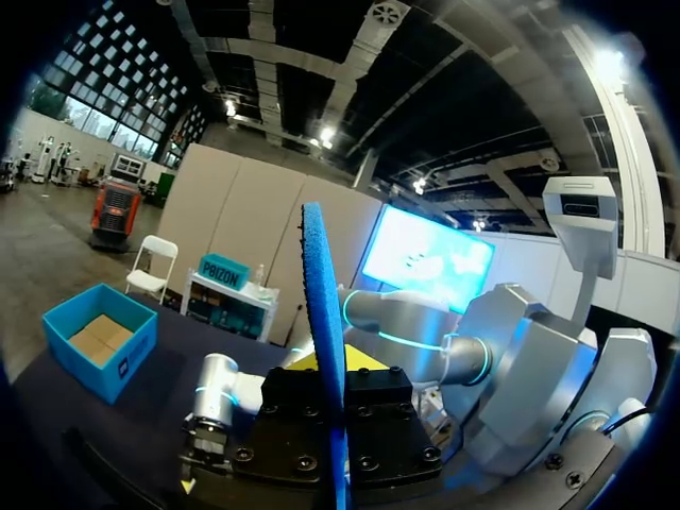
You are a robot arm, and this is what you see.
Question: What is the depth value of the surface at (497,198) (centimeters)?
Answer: 483.4 cm

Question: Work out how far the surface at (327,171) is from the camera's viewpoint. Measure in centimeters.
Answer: 661.1 cm

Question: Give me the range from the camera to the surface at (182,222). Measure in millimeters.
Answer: 2058 mm

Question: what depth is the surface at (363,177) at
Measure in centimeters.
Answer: 588.9 cm

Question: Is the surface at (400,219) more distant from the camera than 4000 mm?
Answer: no

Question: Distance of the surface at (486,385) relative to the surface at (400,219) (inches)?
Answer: 65.3 in

